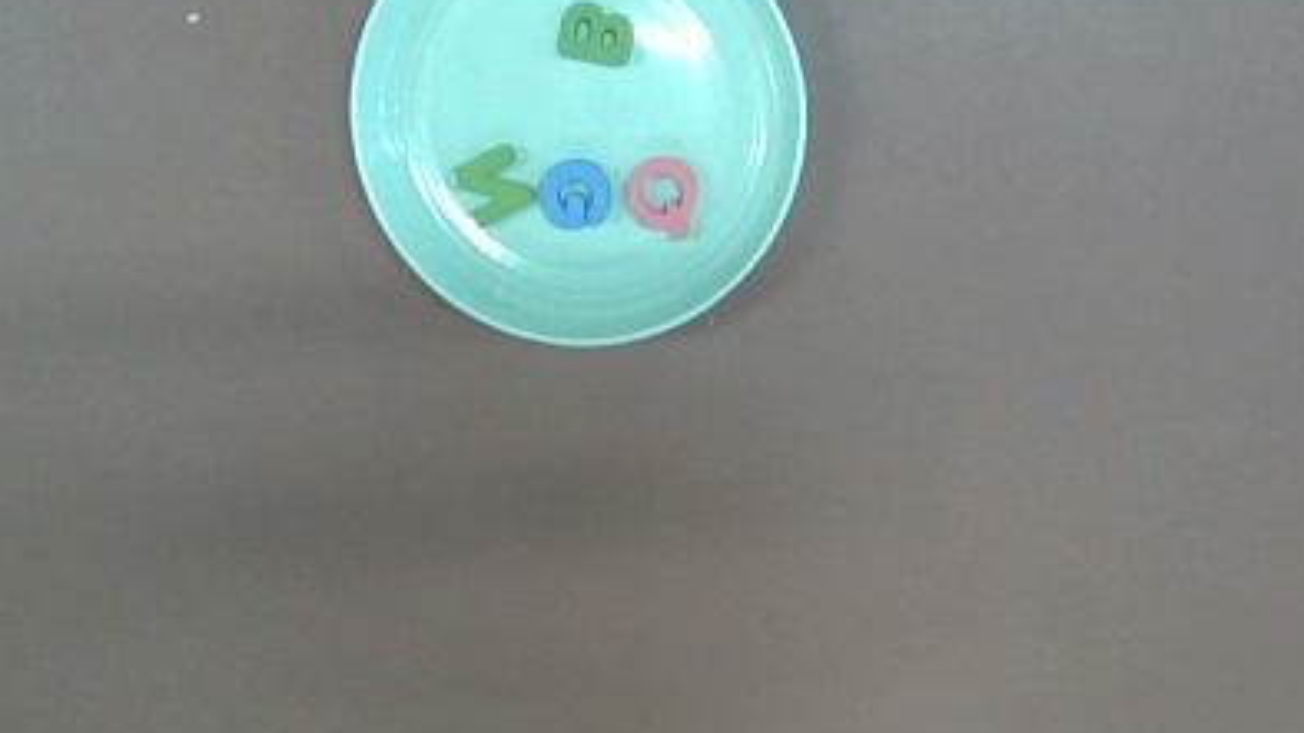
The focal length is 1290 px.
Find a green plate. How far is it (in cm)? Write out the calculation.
Position in the image: (575, 87)
Edges: (353, 114), (804, 114)
Size in the image = 804 - 353 = 451 px
Actual size ≈ 19.8 cm
Depth = focal length · actual size / size in the image = 1290 · 19.8 / 451 = 56.6 cm
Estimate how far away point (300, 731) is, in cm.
65.4
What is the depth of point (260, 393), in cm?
61.4
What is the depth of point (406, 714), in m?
0.651
